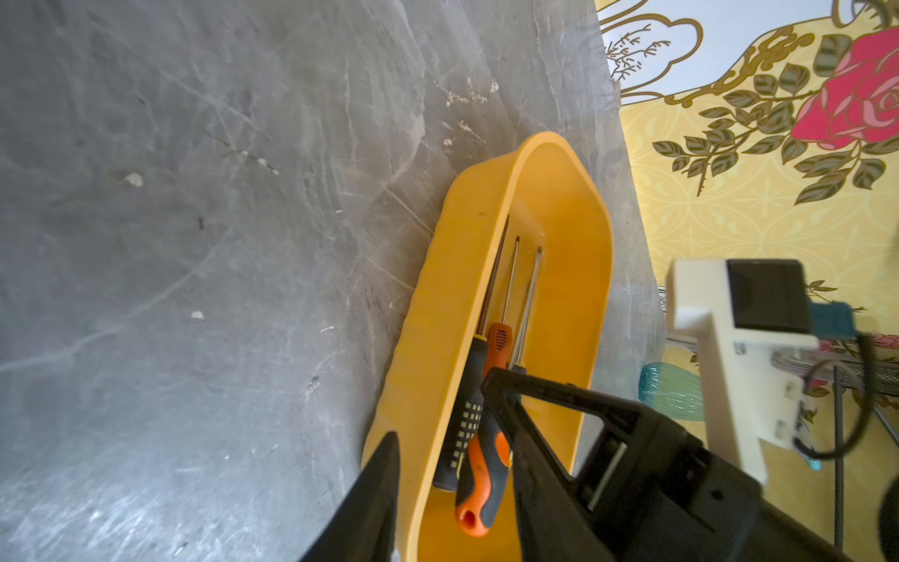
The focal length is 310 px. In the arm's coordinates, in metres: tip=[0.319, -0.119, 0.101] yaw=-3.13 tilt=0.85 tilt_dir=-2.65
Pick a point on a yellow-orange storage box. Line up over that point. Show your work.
Yellow-orange storage box: at (428, 340)
Going straight down, the gripper lands at: (319, 361)
Offset right in the picture ≈ 0.043 m
Offset up in the picture ≈ 0.009 m
Picture right, in the arm's axes = (cos(yaw), sin(yaw)) = (cos(-3.13), sin(-3.13)) = (-1.000, -0.012)
Picture up, in the arm's axes = (-sin(yaw), cos(yaw)) = (0.012, -1.000)
Move = offset right * picture right + offset up * picture up = 0.043 * (-1.000, -0.012) + 0.009 * (0.012, -1.000) = (-0.043, -0.010) m
New position = tip + move = (0.319, -0.119) + (-0.043, -0.010) = (0.276, -0.129) m
Length of the move = sqrt((-0.043)^2 + (-0.010)^2) = 0.044 m
Already lined up (within 0.02 m)? 0.044 >= 0.02, so no
